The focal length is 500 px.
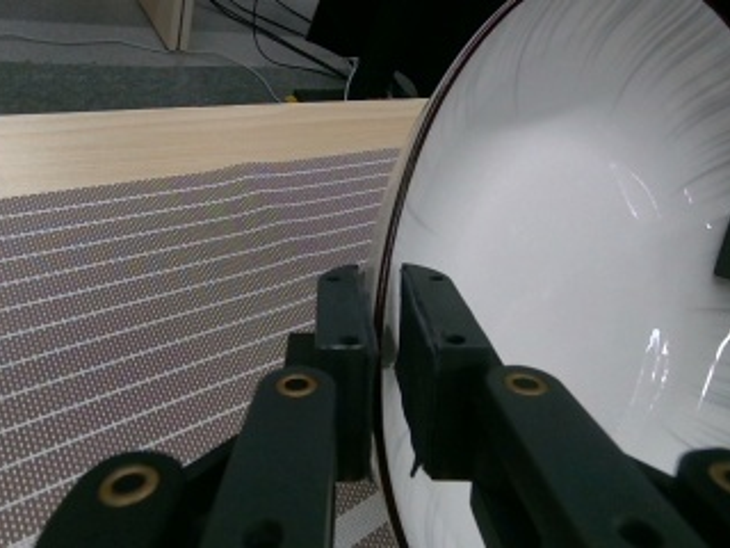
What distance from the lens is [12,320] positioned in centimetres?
19.6

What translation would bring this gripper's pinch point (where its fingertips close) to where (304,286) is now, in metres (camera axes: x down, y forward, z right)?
(-0.001, 0.153, -0.037)

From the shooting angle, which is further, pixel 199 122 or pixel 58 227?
pixel 199 122

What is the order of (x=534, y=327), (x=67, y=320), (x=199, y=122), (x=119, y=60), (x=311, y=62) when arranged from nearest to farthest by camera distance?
(x=534, y=327), (x=67, y=320), (x=199, y=122), (x=119, y=60), (x=311, y=62)

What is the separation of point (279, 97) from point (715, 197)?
5.265ft

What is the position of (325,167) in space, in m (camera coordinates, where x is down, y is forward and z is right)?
(-0.073, 0.339, -0.028)

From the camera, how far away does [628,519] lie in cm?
4.9

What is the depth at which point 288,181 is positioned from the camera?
1.036 feet

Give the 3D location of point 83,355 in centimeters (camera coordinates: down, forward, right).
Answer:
(3.3, 19.8, -11.6)

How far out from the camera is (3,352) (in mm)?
187

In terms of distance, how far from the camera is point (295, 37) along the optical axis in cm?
186.7

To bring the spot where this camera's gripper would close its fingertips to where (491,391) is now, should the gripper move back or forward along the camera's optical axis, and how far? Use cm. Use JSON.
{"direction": "back", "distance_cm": 4.5}

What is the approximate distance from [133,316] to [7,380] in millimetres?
53

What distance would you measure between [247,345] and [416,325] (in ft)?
0.524

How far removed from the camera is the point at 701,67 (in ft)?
0.543

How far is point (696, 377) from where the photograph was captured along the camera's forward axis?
18.6cm

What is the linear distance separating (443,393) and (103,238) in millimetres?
216

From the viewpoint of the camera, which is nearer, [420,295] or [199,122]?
[420,295]

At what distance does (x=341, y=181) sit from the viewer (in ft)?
1.102

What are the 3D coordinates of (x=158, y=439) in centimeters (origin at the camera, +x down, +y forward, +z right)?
(6.5, 18.9, -8.1)

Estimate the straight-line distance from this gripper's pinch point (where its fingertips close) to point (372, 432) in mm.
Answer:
33

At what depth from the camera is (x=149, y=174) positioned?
274mm

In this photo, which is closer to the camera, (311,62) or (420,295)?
(420,295)

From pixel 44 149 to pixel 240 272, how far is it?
127 mm

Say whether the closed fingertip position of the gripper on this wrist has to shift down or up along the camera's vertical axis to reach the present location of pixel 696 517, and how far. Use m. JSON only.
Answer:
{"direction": "down", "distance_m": 0.020}

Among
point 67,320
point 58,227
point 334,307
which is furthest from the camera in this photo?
point 58,227

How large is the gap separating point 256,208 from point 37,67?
4.710 ft
